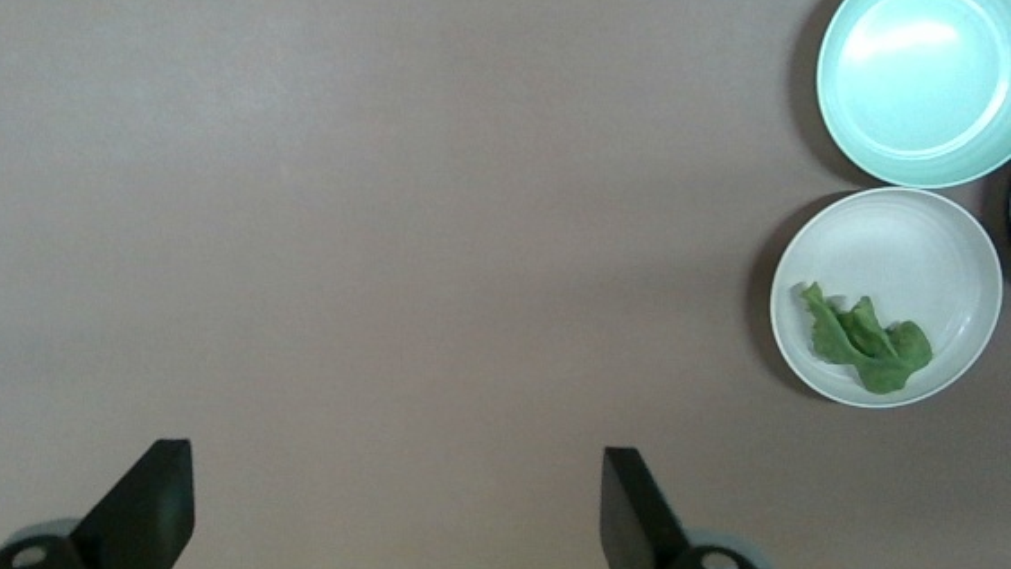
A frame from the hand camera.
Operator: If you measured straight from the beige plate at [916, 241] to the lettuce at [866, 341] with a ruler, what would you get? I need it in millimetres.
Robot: 101 millimetres
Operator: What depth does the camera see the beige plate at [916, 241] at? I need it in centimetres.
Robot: 60.7 centimetres
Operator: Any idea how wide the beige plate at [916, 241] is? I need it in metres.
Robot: 0.200 metres
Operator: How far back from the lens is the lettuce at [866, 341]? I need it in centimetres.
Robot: 59.7 centimetres
